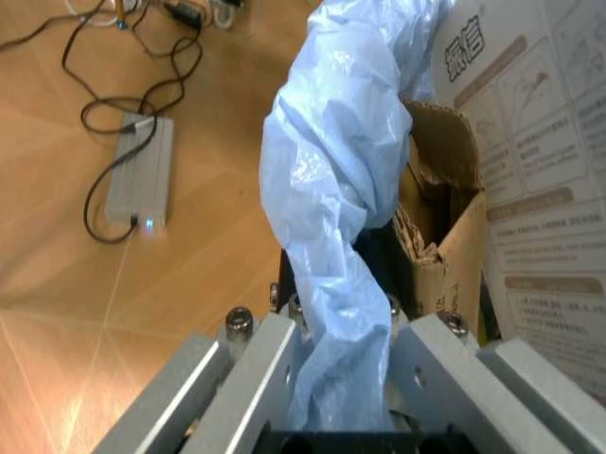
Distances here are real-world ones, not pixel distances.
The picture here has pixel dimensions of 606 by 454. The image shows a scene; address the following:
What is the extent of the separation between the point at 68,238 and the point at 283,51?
2.968ft

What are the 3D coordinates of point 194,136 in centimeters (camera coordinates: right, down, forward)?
(-32.8, -21.0, 94.1)

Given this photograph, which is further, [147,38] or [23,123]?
[147,38]

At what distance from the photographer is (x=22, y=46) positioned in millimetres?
888

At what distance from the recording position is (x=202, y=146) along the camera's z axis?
934 millimetres

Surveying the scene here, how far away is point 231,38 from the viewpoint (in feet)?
3.884

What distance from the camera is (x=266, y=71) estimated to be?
116.5 centimetres

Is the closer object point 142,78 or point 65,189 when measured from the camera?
point 65,189

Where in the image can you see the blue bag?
(330,246)

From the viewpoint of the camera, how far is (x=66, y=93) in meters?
0.869

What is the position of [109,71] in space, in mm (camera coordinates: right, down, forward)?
(-595, -364, 944)

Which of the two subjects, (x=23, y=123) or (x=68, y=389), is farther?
(x=23, y=123)

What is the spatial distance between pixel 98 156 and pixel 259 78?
0.570 meters

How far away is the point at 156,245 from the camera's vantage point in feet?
2.525

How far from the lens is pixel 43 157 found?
774 mm

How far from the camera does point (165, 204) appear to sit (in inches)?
30.79

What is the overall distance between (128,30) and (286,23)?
625 mm

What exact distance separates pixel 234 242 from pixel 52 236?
0.416m
